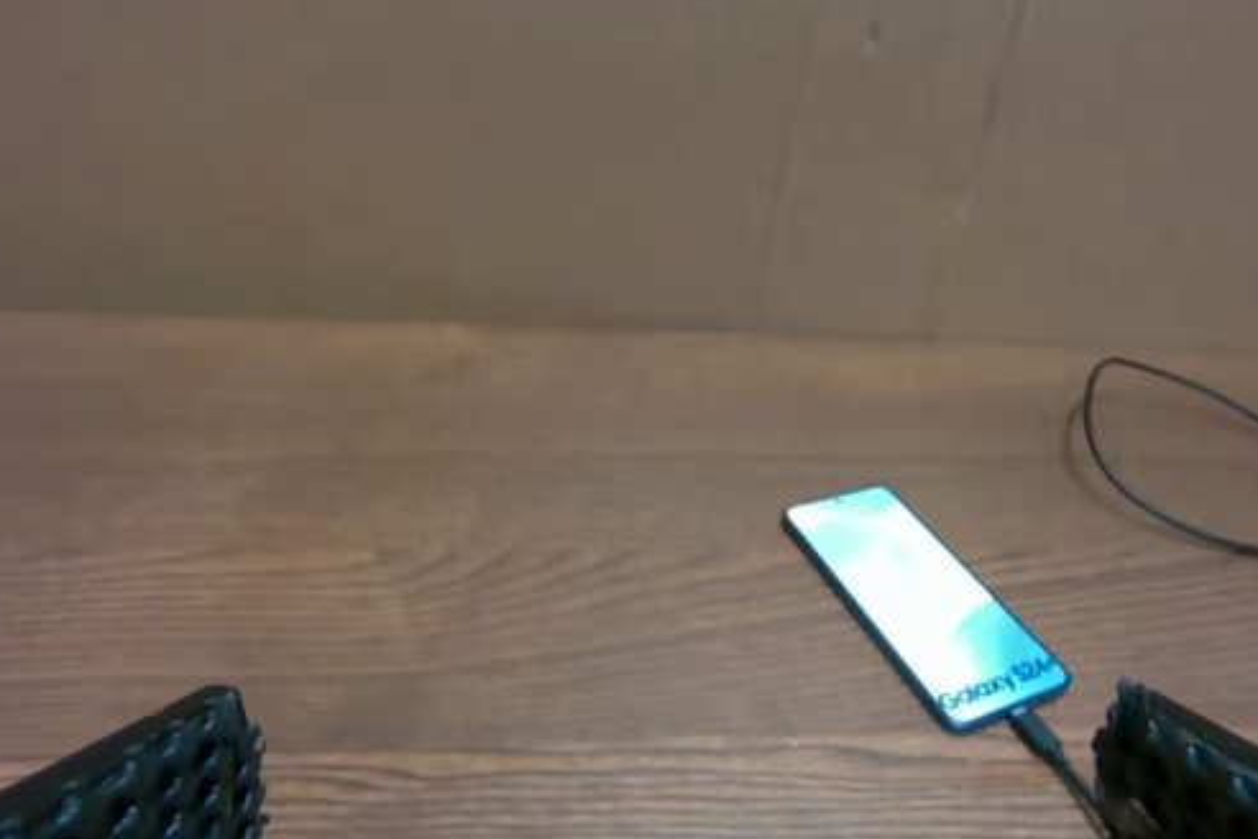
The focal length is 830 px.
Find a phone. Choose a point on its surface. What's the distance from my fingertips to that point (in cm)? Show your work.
Where the fingertips would meet: pixel (647, 736), depth ≈ 9.5 cm
Phone: pixel (924, 602), depth ≈ 43.0 cm
Ahead = object depth - fingertip depth = 43.0 - 9.5 = 33.5 cm
Right of the fingertips ≈ 14.0 cm
Down from the fingertips ≈ 4.9 cm
Straight-line distance = √(ahead² + right² + down²) = √(33.5² + 14.0² + 4.9²) = 36.6 cm
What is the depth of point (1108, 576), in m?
0.472
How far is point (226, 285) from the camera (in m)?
0.643
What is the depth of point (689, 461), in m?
0.528
